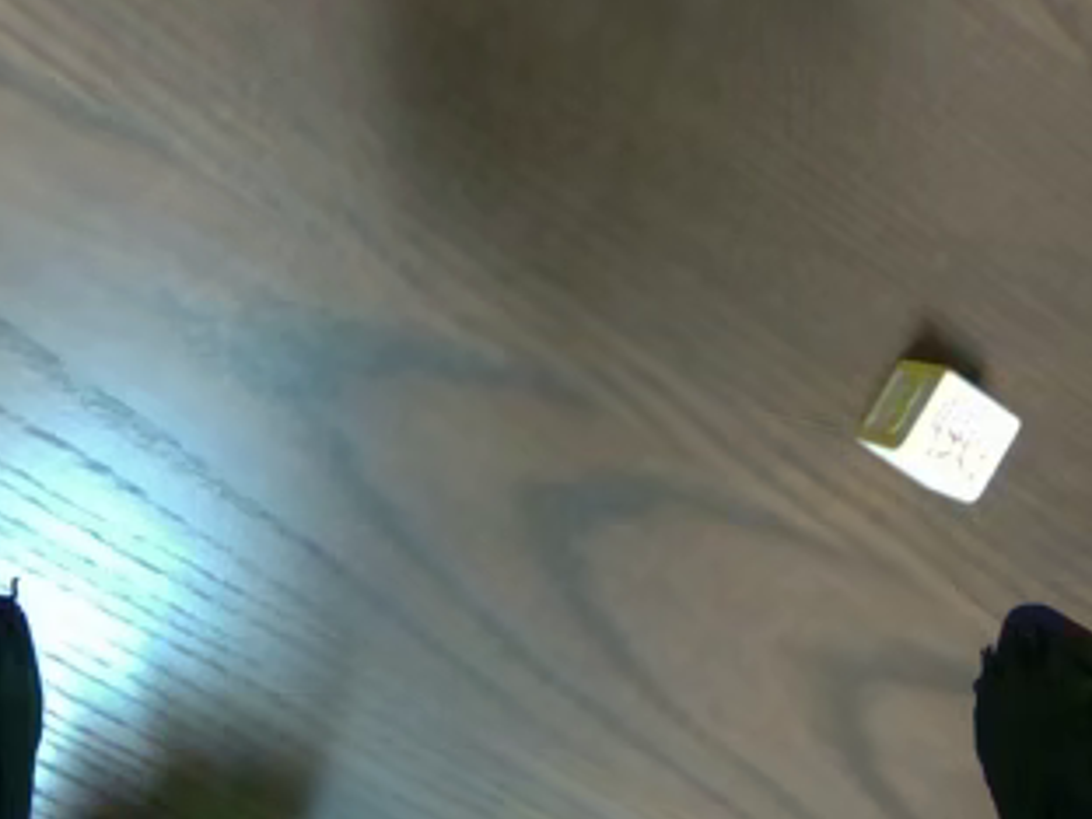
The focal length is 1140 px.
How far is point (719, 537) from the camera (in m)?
0.358
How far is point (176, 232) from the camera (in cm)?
32.7
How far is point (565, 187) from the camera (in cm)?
34.9
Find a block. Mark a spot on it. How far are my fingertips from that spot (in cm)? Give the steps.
Where the fingertips would meet: pixel (501, 665), depth ≈ 9.5 cm
Block: pixel (936, 428), depth ≈ 34.0 cm
Forward = object depth - fingertip depth = 34.0 - 9.5 = 24.5 cm
Right of the fingertips ≈ 12.8 cm
Down from the fingertips ≈ 1.6 cm
Total distance = √(forward² + right² + down²) = √(24.5² + 12.8² + 1.6²) = 27.7 cm
